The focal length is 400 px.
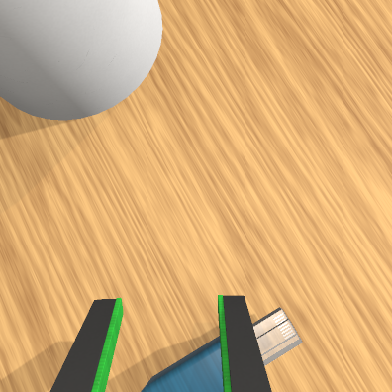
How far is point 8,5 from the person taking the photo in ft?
0.300

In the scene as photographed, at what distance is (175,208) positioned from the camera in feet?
0.485

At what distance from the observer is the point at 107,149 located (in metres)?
0.154

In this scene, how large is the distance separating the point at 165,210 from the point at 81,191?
0.033m

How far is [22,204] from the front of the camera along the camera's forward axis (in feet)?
0.501

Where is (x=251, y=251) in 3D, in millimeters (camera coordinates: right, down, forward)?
(20, 20, 143)

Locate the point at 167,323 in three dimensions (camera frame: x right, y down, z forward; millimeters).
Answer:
(-10, 44, 141)

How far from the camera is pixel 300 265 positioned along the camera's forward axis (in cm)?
14.1

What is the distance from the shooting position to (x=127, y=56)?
0.137 meters

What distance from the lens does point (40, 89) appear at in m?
0.130

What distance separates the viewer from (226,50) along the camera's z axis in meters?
0.157

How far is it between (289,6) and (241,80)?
1.45 inches

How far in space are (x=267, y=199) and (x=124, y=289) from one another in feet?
0.198
